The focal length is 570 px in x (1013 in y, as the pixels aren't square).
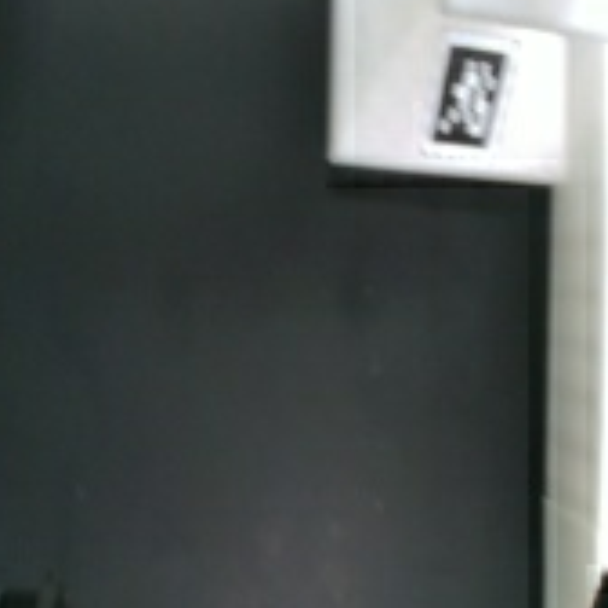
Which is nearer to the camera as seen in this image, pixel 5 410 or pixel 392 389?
pixel 5 410

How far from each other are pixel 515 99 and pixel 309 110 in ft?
0.229

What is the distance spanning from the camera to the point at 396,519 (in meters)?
0.207

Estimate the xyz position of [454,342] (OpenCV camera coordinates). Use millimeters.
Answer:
(55, 8, 210)

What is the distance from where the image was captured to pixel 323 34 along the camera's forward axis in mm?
201

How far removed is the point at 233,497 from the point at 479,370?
9.4cm

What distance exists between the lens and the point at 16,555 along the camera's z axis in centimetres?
18.6

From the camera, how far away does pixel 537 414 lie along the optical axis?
21.6 centimetres

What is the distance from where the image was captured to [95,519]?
19.0 centimetres

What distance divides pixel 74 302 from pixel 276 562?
8.5 cm

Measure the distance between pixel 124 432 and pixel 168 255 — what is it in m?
0.036

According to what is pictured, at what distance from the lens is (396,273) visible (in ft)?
0.677

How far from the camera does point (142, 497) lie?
0.192 metres

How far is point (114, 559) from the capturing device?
0.625ft

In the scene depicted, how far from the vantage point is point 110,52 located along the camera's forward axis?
0.189 metres

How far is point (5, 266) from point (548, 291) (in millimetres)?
190

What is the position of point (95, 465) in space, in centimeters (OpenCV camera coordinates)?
(-6.9, 3.0, 19.0)

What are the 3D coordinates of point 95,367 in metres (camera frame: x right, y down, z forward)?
(-0.069, 0.012, 0.189)

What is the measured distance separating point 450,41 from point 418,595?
0.361ft

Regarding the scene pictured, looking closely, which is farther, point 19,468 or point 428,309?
point 428,309
